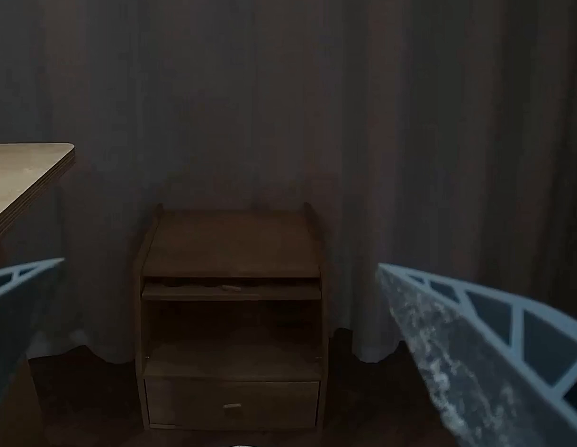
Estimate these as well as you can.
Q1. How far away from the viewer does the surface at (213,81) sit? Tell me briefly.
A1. Roughly 102 centimetres from the viewpoint.

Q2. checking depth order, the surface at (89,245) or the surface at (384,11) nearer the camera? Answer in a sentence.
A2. The surface at (384,11) is nearer.

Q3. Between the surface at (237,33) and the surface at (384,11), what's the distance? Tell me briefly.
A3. Straight line: 32 centimetres.

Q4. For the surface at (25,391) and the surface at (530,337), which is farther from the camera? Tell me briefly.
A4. the surface at (25,391)

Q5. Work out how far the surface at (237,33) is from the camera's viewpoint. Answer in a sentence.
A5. The depth is 98 centimetres.

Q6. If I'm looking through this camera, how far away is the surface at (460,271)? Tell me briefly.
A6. Around 123 centimetres.

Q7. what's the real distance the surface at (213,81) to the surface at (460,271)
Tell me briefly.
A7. Close to 78 centimetres.

